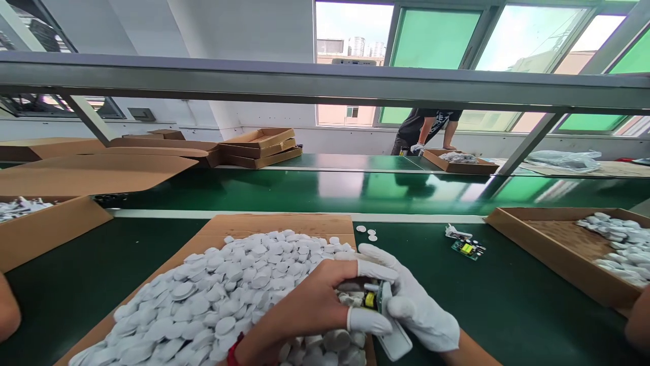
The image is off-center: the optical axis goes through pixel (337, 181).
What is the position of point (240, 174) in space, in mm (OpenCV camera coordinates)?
(-546, -50, 892)

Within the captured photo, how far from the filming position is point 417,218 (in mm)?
468

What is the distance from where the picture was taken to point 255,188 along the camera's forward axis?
912 millimetres

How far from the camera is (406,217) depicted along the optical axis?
18.48 inches

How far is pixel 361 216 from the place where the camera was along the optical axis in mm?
462

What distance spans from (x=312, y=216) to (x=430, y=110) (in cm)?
154.8

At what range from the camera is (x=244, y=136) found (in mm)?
1021

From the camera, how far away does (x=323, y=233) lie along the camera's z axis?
405 mm

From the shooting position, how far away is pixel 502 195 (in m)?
3.707

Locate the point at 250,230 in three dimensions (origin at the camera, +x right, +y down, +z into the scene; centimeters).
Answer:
(-22.4, 16.7, 40.8)

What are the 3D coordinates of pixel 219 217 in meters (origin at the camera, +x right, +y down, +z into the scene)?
(-0.331, 0.136, 0.445)

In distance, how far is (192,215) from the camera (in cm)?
44.4

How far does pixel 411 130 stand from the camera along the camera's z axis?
1643 mm
